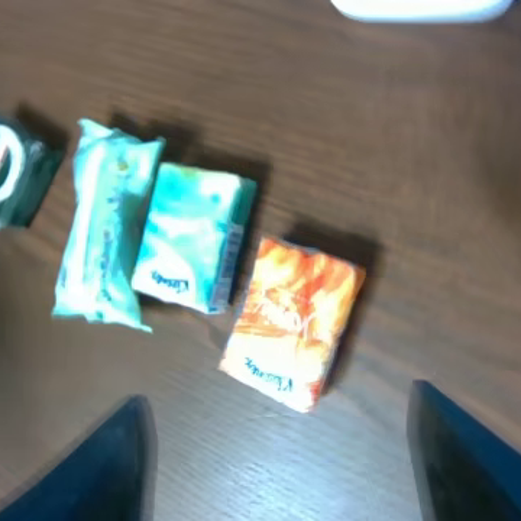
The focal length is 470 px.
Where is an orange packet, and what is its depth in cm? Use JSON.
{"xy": [304, 288], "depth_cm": 22.1}
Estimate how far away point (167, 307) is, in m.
0.284
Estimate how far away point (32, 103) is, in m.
0.341
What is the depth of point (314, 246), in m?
0.253
